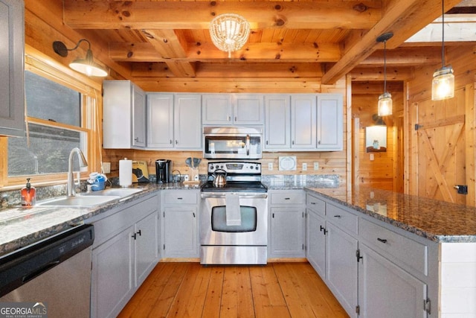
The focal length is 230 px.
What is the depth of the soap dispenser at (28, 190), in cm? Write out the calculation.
Edge pixels: (28, 177), (28, 206)
Actual size ≈ 19.2 cm
Size in the image = 206 - 177 = 29 px
Distance from the camera = focal length · actual size / size in the image = 230 · 19.2 / 29 = 152.3 cm
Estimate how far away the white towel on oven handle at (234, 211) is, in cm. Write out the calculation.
Edge pixels: (232, 193), (233, 226)
Actual size ≈ 37.3 cm
Size in the image = √((233 - 232)² + (226 - 193)²) = 33 px
Distance from the camera = focal length · actual size / size in the image = 230 · 37.3 / 33 = 260.0 cm
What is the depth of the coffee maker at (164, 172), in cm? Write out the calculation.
Edge pixels: (163, 159), (163, 183)
Actual size ≈ 33.6 cm
Size in the image = 183 - 159 = 24 px
Distance from the camera = focal length · actual size / size in the image = 230 · 33.6 / 24 = 322.0 cm
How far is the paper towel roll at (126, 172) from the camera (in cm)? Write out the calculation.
Edge pixels: (125, 158), (125, 187)
Actual size ≈ 33.7 cm
Size in the image = 187 - 158 = 29 px
Distance from the camera = focal length · actual size / size in the image = 230 · 33.7 / 29 = 267.3 cm
